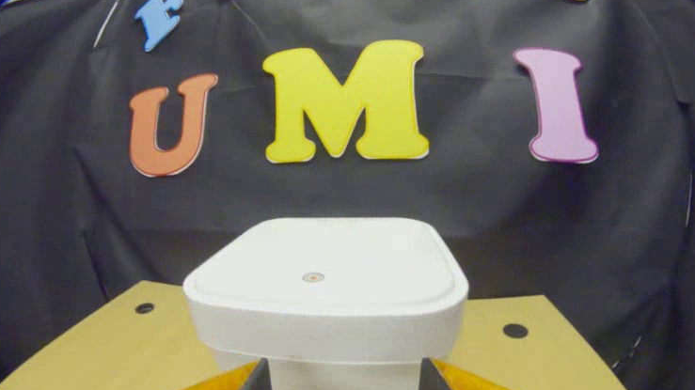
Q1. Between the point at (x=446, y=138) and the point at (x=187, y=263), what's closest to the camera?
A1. the point at (x=446, y=138)

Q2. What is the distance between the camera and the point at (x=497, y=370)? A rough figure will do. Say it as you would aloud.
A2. thirty-six centimetres

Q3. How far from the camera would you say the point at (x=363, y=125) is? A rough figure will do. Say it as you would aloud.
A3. sixty centimetres

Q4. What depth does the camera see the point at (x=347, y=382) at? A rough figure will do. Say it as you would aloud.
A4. sixteen centimetres

